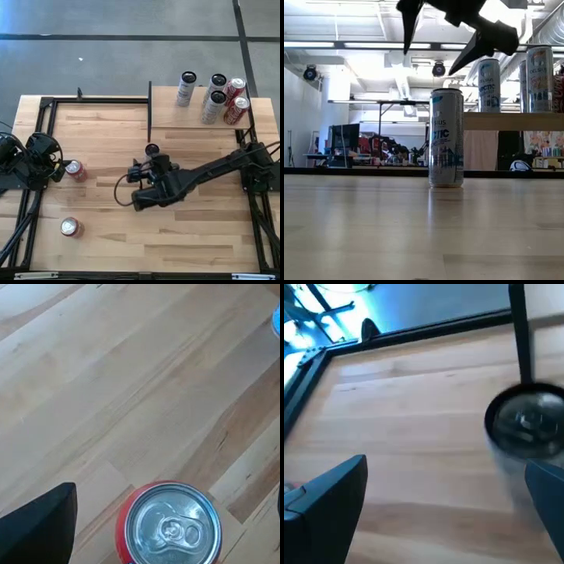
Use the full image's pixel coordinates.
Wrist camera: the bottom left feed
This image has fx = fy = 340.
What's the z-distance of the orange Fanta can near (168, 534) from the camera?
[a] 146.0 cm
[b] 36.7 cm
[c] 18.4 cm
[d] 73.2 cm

[c] 18.4 cm

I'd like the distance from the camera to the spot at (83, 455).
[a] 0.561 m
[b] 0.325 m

[b] 0.325 m

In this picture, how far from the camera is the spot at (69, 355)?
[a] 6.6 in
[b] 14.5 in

[b] 14.5 in

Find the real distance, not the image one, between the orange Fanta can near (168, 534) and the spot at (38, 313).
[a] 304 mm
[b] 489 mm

[a] 304 mm

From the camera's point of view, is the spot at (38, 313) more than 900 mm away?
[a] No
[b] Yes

[a] No

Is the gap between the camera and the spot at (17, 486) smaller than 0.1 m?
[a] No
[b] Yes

[a] No

